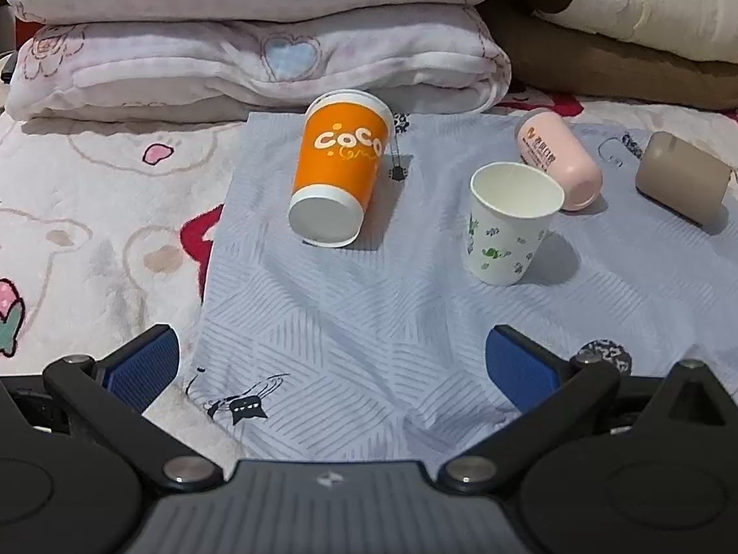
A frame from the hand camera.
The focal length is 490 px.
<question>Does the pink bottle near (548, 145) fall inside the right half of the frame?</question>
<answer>yes</answer>
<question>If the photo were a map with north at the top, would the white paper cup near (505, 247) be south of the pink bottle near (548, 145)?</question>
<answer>yes</answer>
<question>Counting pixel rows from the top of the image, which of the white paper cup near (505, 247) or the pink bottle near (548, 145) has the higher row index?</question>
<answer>the white paper cup</answer>
